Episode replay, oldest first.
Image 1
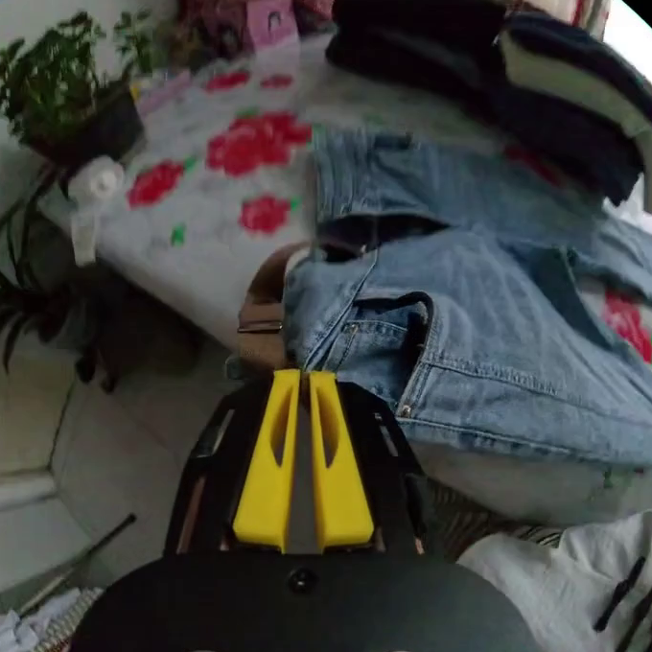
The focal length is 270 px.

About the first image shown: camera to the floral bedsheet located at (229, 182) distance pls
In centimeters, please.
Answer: 35 cm
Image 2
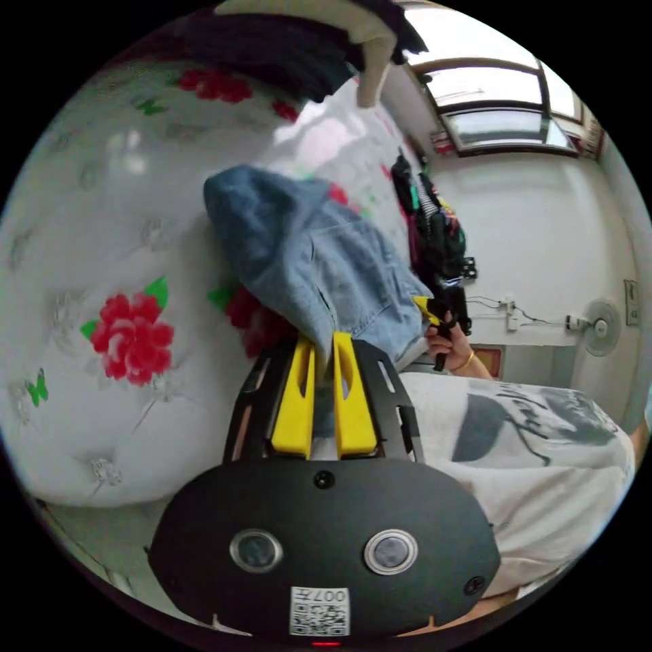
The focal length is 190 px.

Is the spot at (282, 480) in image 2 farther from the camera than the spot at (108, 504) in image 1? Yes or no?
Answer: no
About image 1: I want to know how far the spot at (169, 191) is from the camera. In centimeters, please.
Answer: 36 cm
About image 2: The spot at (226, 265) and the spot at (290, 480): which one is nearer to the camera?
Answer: the spot at (290, 480)
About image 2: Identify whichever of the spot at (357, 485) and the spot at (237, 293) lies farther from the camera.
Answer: the spot at (237, 293)
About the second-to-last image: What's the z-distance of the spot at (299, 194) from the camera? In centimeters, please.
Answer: 34 cm
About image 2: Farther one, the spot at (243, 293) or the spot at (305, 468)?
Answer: the spot at (243, 293)
